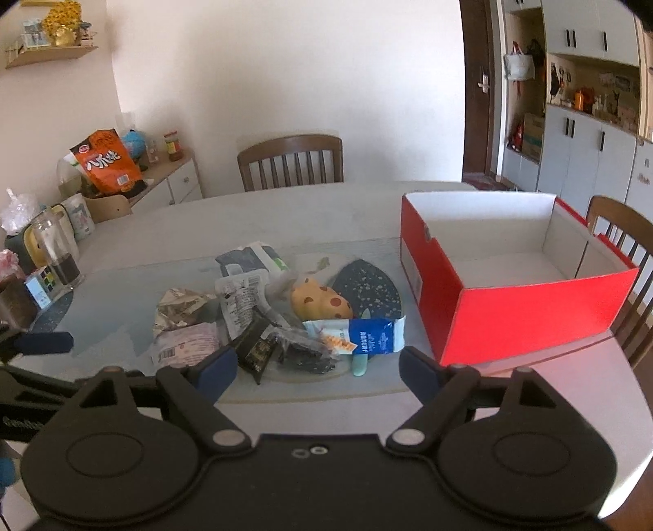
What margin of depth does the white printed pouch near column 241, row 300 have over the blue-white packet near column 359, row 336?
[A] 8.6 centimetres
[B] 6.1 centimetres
[B] 6.1 centimetres

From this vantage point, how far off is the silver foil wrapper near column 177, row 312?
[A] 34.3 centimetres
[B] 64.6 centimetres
[A] 34.3 centimetres

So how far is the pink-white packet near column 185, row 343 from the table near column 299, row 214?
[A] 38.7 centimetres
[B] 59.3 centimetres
[A] 38.7 centimetres

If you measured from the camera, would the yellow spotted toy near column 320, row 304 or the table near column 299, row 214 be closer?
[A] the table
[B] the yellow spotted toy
[B] the yellow spotted toy

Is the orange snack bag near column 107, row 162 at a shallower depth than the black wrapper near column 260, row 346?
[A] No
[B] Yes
[A] No

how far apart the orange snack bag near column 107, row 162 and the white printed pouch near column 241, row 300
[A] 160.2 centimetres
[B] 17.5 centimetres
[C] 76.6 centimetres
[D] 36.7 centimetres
[C] 76.6 centimetres

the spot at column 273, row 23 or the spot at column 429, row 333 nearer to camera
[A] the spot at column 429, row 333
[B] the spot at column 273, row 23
[A] the spot at column 429, row 333

